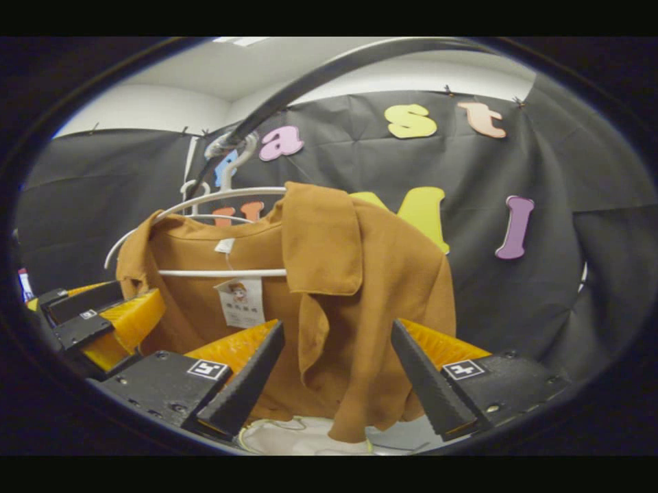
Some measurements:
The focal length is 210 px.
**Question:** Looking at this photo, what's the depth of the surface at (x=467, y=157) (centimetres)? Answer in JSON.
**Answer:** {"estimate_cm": 49.8}

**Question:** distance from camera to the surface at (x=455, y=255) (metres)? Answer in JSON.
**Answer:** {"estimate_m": 0.584}

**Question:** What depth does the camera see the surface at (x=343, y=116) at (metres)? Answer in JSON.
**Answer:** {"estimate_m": 0.632}

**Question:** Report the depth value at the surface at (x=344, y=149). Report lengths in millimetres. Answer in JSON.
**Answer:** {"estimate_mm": 662}

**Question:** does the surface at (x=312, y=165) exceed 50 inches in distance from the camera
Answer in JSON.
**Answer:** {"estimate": false}

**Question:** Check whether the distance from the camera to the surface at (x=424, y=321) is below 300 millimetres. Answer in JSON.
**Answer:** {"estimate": true}

